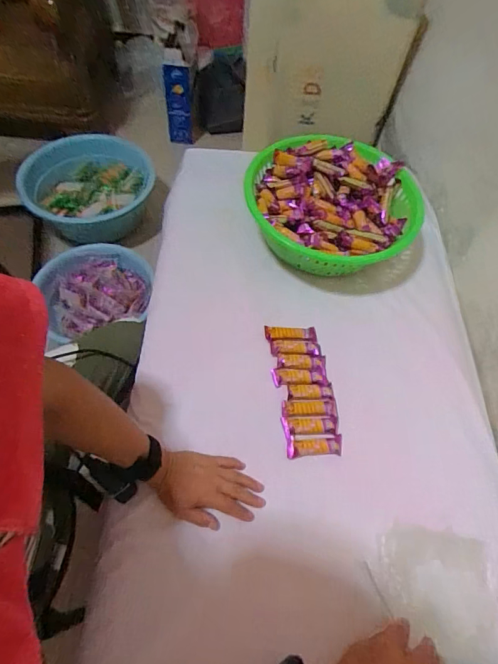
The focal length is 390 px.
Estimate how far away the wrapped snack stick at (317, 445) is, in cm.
61.2
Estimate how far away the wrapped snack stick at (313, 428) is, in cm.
62.1
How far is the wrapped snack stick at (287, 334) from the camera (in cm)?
70.0
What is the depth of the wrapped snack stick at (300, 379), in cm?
66.0
